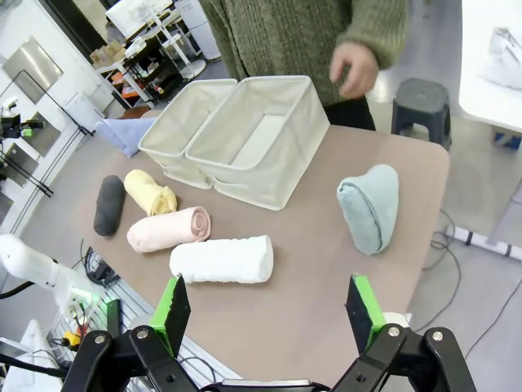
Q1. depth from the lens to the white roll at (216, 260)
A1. I'd estimate 55.3 cm.

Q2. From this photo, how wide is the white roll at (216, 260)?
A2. Something like 8.3 cm.

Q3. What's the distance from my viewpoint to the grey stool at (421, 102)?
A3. That's 125.1 cm.

